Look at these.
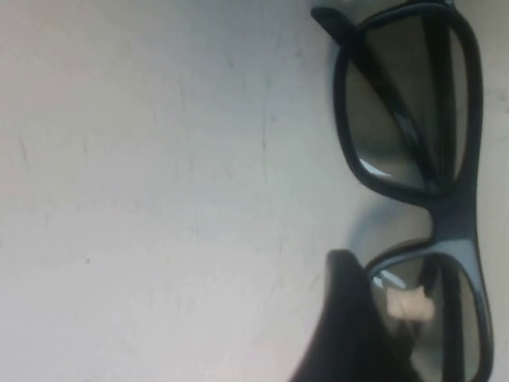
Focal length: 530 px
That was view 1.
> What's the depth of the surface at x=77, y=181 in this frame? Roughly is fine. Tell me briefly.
About 17cm from the camera.
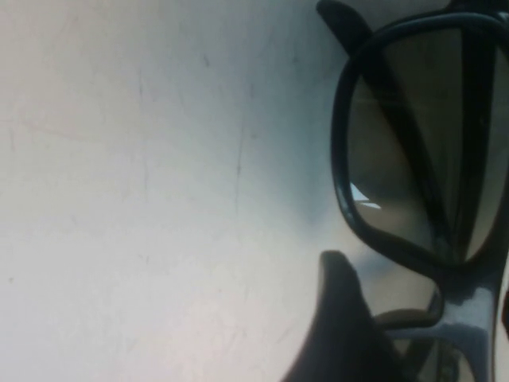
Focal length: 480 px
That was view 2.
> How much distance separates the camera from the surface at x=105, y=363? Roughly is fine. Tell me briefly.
14cm from the camera.
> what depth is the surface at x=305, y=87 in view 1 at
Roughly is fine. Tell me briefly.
About 18cm.
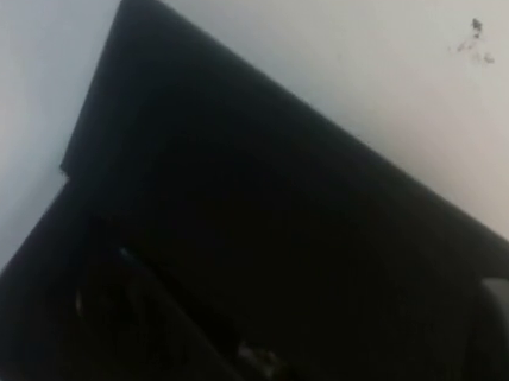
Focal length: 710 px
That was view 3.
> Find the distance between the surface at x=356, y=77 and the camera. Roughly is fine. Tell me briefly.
25cm, roughly.
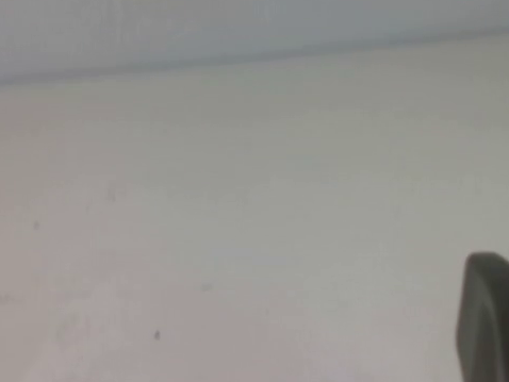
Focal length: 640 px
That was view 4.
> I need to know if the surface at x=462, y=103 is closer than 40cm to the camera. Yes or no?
No.
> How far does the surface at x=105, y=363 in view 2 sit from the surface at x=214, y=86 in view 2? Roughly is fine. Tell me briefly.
Best guess: 8cm.
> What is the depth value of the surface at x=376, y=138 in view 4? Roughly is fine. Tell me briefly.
The camera is 56cm from the surface at x=376, y=138 in view 4.
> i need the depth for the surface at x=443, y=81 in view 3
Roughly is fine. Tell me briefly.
Estimated at 25cm.
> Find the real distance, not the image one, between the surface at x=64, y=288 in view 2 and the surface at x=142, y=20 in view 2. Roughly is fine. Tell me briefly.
~7cm
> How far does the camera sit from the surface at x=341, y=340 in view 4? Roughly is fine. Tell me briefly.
Around 35cm.
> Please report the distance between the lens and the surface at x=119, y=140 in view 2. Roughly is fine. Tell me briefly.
12cm or so.
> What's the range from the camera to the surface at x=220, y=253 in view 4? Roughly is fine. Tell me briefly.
Depth: 43cm.
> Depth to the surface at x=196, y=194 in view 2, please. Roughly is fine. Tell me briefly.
Estimated at 13cm.
